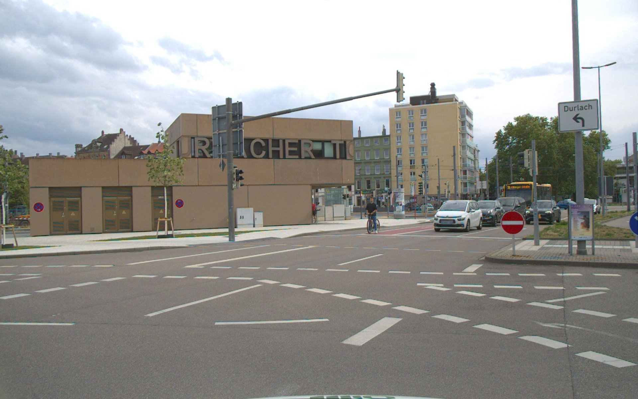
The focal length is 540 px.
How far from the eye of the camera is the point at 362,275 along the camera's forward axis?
37.1 ft

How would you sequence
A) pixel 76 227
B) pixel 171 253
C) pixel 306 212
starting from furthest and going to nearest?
pixel 306 212, pixel 76 227, pixel 171 253

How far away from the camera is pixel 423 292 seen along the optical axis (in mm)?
9050

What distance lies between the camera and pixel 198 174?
3661cm

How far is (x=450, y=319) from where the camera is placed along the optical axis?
7.02m

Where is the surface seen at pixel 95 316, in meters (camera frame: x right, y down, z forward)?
(-3.13, 1.56, 7.36)

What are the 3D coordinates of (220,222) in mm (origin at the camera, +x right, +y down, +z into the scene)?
(-7164, 1702, 37075)

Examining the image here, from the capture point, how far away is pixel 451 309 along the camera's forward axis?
7648 mm

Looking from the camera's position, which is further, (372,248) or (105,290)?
(372,248)

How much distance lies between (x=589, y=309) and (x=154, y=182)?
31714 millimetres

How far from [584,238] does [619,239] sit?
1.16 metres

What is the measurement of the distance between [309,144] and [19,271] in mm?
28700

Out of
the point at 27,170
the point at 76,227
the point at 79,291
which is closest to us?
the point at 79,291

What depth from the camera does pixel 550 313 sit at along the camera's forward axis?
735 centimetres

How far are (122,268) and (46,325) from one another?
20.4 ft

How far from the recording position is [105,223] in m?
34.4

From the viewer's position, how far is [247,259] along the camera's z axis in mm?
14498

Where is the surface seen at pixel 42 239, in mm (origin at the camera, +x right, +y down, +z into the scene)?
(-16403, 2388, 31186)

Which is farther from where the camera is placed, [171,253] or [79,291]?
[171,253]

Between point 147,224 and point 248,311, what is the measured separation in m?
29.5

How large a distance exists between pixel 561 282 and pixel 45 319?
8.76 m

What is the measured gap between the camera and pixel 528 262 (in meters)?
13.2

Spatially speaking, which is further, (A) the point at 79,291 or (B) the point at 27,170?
(B) the point at 27,170
